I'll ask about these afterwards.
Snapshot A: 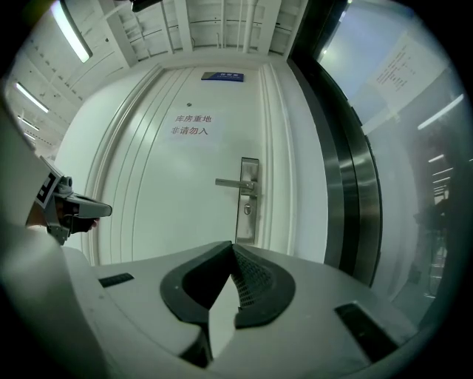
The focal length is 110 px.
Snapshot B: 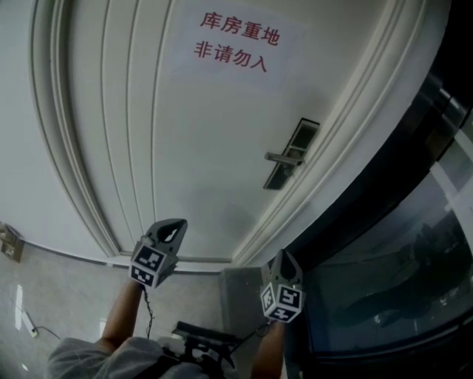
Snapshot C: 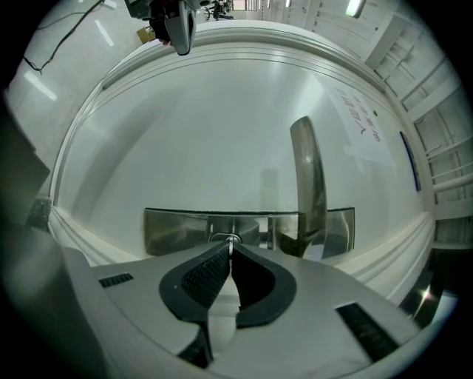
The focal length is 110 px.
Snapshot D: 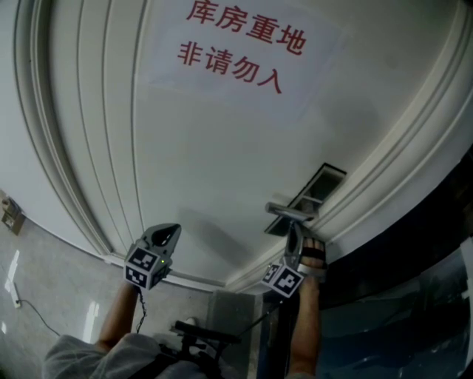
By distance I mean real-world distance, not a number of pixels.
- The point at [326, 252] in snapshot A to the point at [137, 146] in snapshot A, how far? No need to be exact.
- 1011 mm
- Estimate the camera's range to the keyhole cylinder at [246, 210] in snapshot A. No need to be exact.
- 403 mm
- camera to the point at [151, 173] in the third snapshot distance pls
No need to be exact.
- 157 mm
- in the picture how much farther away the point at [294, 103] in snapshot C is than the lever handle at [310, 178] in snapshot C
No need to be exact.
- 98 mm
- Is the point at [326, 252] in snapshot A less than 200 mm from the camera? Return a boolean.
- false
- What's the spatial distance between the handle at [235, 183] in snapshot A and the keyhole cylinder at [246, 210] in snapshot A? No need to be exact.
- 113 mm
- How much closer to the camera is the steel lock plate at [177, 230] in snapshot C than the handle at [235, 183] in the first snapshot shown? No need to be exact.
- 227 mm
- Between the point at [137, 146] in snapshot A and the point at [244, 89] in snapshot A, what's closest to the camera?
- the point at [137, 146] in snapshot A
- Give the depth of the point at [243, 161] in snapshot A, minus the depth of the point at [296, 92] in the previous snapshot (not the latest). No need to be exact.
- 267 mm
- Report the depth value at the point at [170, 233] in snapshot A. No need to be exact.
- 367 mm
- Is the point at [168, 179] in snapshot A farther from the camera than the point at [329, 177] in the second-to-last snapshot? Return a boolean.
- true
